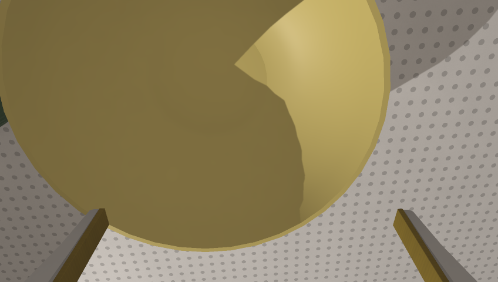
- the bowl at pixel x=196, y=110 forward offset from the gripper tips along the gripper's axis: 0.11 metres
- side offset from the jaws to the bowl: Left: 0.04 metres
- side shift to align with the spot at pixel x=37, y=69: Left: 0.11 metres
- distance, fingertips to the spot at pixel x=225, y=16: 0.13 metres
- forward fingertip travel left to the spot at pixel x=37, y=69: 0.07 metres
